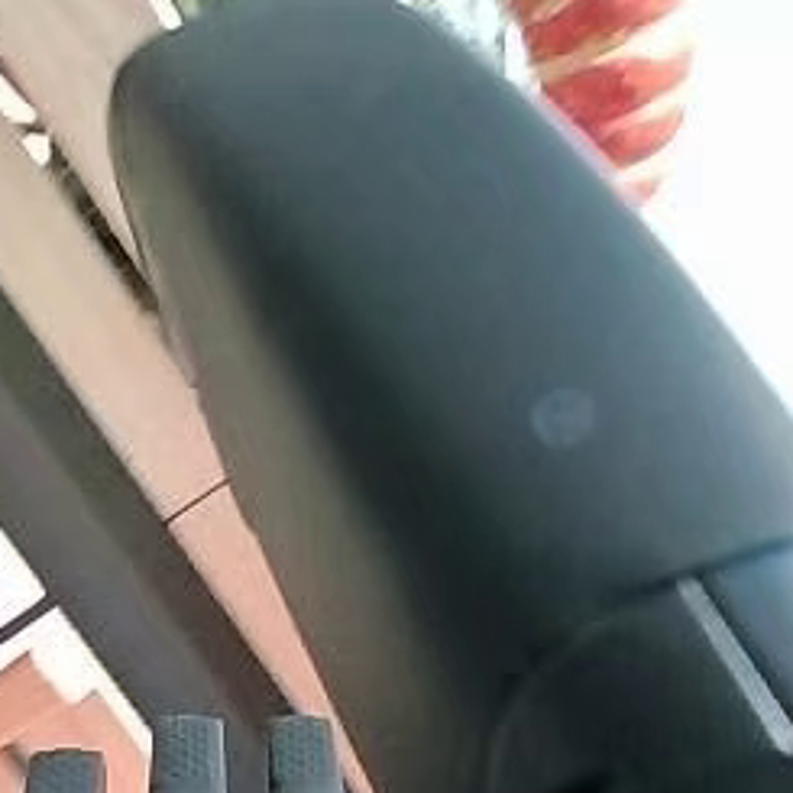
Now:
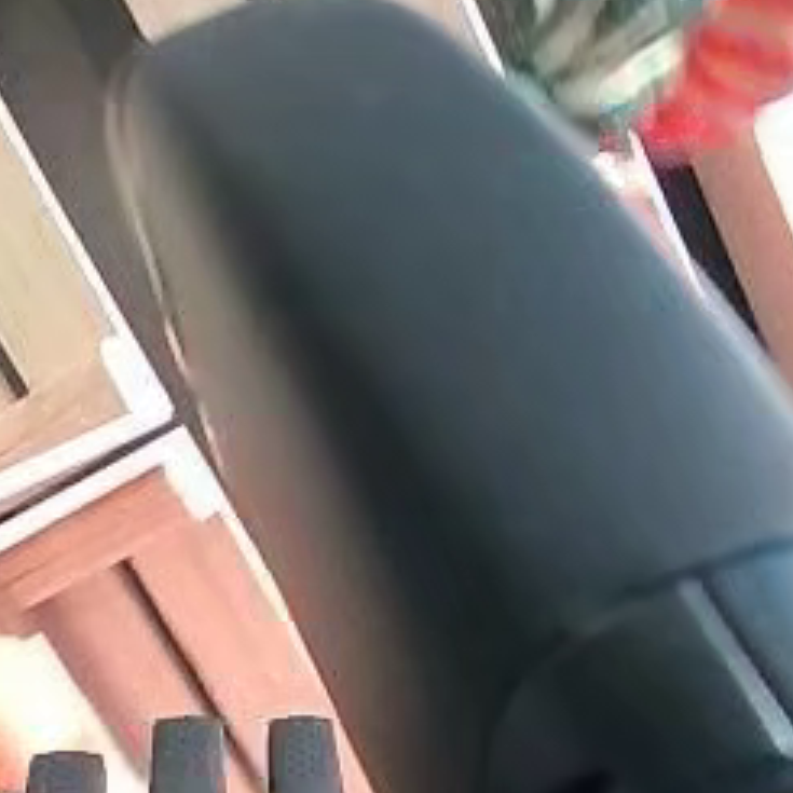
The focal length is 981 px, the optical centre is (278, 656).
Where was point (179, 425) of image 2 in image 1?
[52, 606]
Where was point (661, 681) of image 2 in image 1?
on the gripper
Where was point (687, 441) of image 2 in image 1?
on the gripper
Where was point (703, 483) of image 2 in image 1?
on the gripper
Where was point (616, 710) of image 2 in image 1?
on the gripper
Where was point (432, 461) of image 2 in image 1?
on the gripper
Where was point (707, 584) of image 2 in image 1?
on the gripper
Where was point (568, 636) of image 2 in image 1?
on the gripper
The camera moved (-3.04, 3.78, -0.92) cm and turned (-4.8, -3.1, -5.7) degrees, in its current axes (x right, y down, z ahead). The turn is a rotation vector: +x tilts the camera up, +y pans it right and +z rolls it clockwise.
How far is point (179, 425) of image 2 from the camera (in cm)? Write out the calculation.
Same point in image 1: (52, 606)
Lens distortion: small
Corrected for the turn = (52, 606) rotated by (4.8, 3.1, 5.7) degrees = (116, 505)
Parallax in y = 505 - 425 = 80 px
Pixels from centre = 505 - 656 = -151 px
Depth = (focal length · move down - pixels from centre · move ahead) / parallax = (981 · 3.78 - (-151) · (-0.92)) / 80 = (3708.18 - 138.92) / 80 = 3569.26 / 80 = 44.6 cm
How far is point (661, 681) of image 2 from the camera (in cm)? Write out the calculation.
Same point in image 1: it moves with the camera, so can't triangulate
Depth ≈ 5.3 cm
